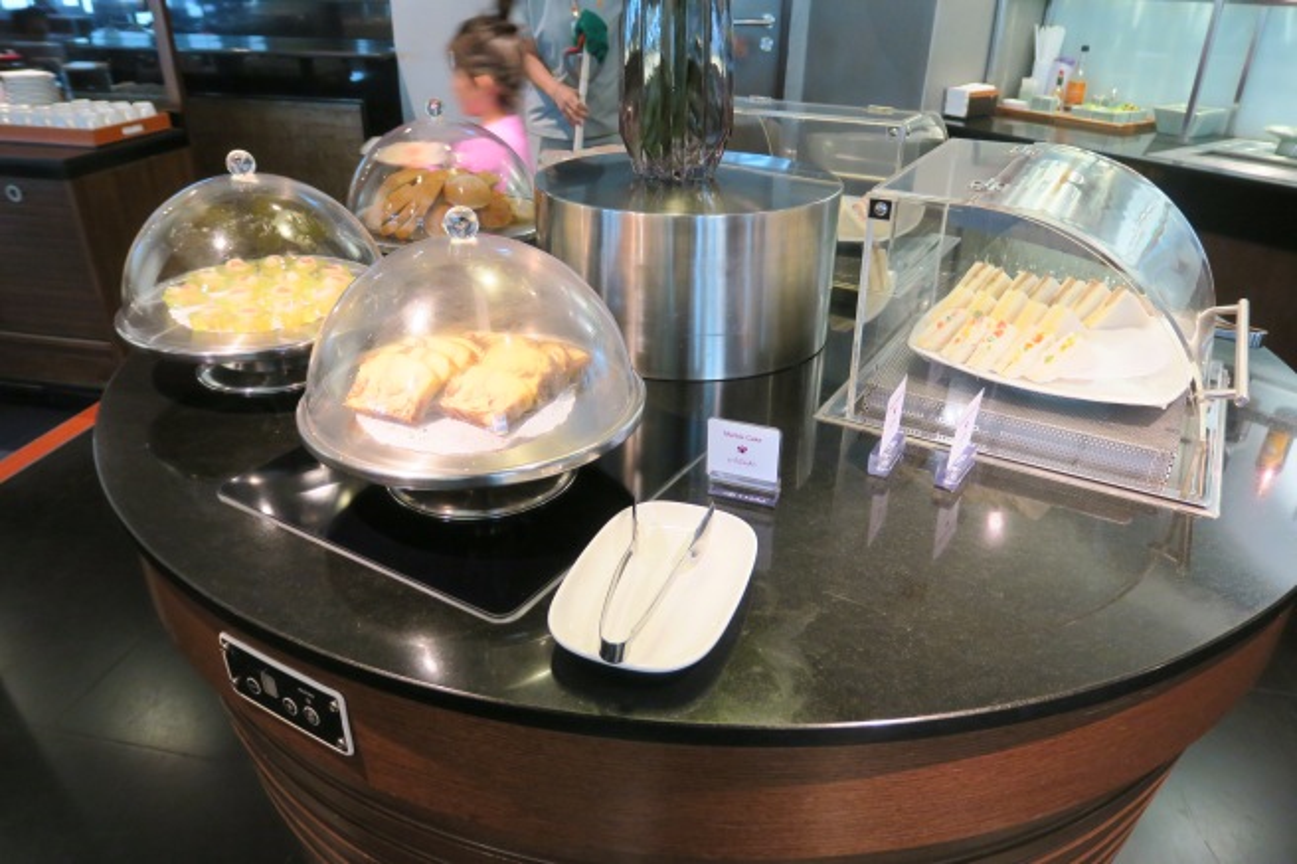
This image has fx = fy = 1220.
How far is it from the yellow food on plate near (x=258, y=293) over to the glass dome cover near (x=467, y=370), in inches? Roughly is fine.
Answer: 17
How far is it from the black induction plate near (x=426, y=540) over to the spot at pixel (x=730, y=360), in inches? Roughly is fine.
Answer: 20
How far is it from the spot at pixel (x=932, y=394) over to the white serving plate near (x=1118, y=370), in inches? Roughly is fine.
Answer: 8
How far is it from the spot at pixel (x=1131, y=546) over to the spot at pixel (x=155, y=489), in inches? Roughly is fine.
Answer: 39
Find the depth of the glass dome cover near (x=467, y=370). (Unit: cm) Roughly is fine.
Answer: 123
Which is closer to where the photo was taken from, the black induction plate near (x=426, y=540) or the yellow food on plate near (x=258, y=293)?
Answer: black induction plate
